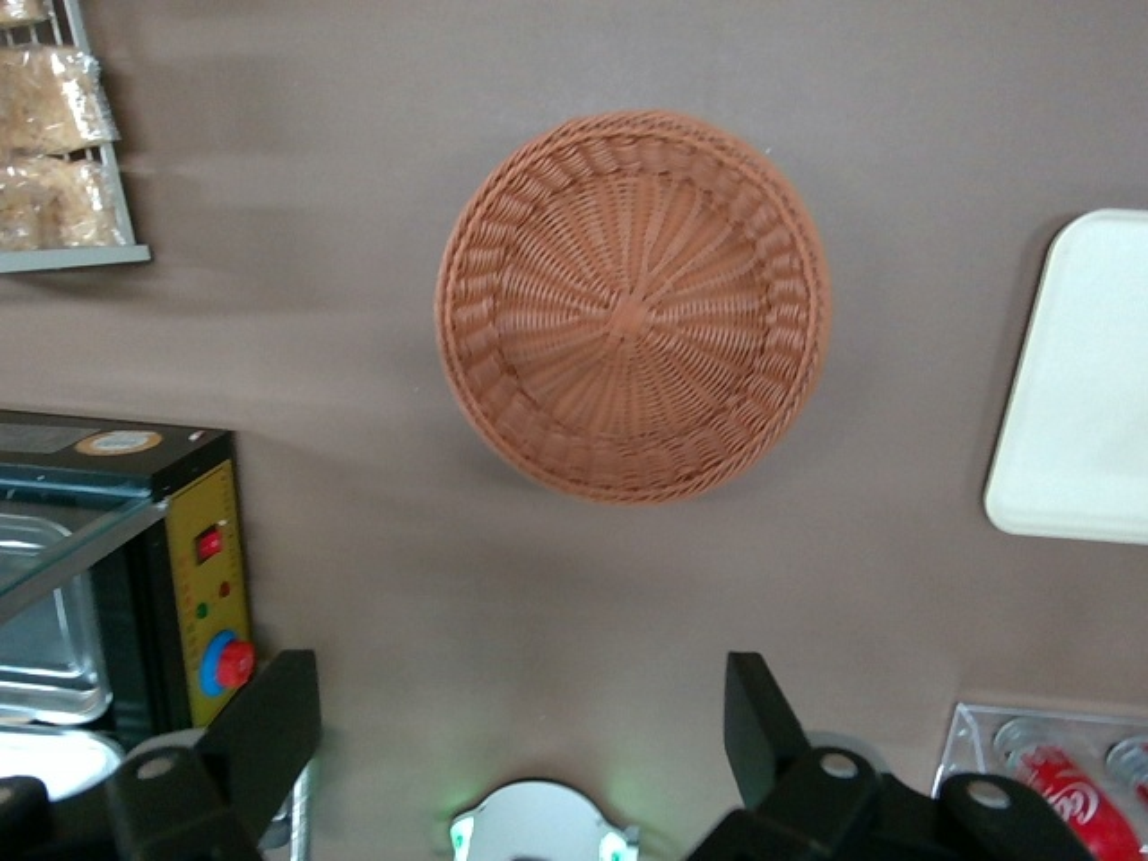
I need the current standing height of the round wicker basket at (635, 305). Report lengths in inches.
2.4
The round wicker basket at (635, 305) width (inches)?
11.4
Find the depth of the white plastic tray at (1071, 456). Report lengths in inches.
22.8
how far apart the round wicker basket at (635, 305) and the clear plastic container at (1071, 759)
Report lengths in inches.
22.4
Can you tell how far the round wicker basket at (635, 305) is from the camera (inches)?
21.9
